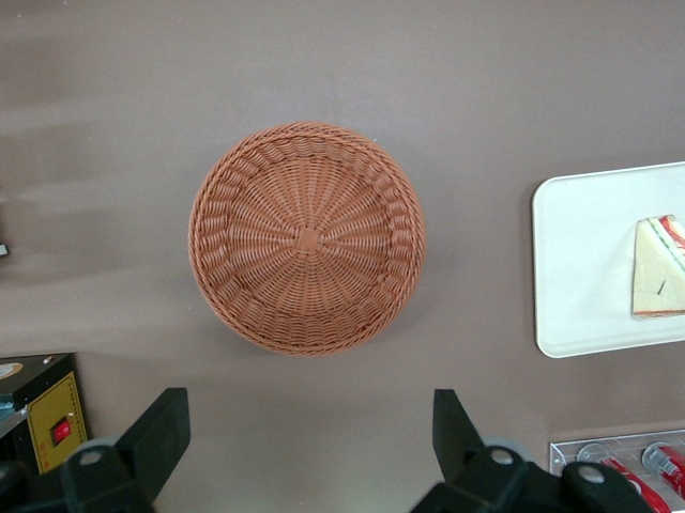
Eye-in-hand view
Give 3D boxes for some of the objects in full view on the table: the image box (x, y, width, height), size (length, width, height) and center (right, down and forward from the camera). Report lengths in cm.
- brown wicker basket: [189, 122, 236, 234]; [28.2, 28.1, 5.9]; [-4.4, -1.9, 54.3] cm

